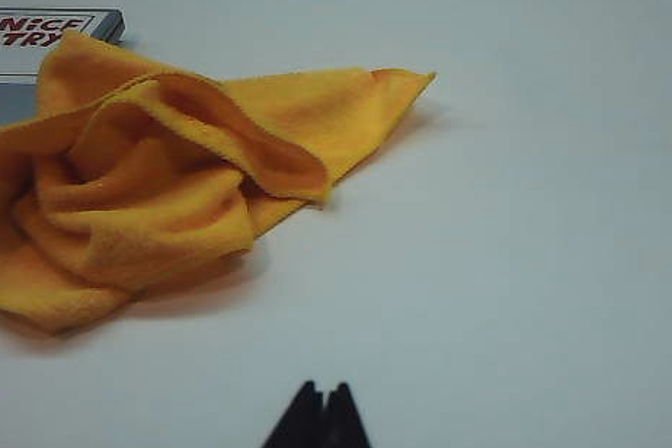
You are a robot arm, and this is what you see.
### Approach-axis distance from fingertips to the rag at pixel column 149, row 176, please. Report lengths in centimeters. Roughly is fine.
17

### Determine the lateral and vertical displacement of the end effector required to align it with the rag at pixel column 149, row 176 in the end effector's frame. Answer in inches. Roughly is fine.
left by 4, down by 3

